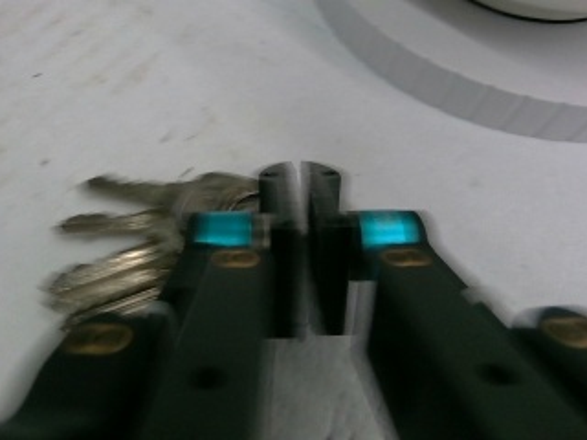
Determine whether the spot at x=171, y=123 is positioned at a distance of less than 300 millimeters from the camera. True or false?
true

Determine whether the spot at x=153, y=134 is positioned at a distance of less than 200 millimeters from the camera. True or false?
true

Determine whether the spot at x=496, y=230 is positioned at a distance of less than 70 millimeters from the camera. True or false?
false

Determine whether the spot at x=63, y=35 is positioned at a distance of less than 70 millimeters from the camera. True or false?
false

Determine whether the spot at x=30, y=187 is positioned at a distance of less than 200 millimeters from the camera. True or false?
true

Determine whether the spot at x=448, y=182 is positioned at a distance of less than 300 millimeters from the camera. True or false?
true

